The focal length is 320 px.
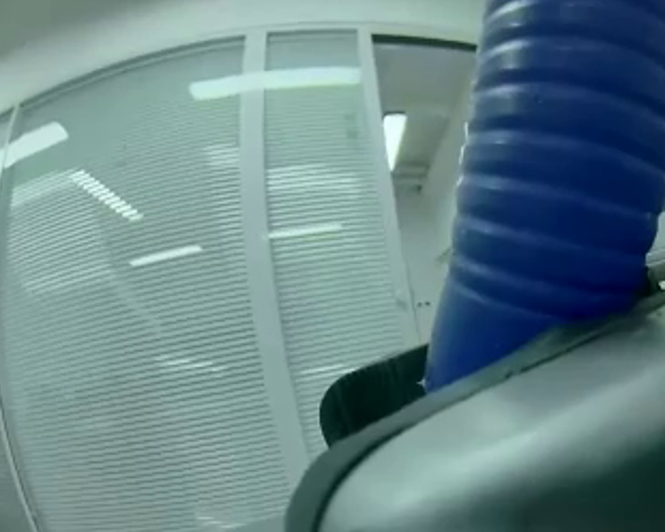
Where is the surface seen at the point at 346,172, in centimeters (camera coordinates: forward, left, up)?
(122.5, -4.2, 34.3)

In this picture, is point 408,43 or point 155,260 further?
point 408,43

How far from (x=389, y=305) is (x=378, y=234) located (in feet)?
0.841

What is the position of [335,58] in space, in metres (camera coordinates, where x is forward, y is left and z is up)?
(1.354, 0.032, 0.881)

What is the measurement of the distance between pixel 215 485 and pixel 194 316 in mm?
577

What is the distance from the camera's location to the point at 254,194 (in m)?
1.207

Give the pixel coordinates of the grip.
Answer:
(584,65)

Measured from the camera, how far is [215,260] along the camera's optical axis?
1.170 m

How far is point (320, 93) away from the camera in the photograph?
1310 mm

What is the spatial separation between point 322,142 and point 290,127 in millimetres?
140

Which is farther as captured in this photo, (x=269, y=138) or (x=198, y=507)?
(x=269, y=138)

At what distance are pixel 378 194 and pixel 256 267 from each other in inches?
19.54

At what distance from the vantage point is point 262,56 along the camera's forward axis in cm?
135.5

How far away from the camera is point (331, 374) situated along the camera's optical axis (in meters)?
1.056

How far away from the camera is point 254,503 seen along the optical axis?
0.966 m

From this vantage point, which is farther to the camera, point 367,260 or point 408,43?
point 408,43

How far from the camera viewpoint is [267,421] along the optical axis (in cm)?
103.2

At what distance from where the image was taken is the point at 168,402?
106.6 cm
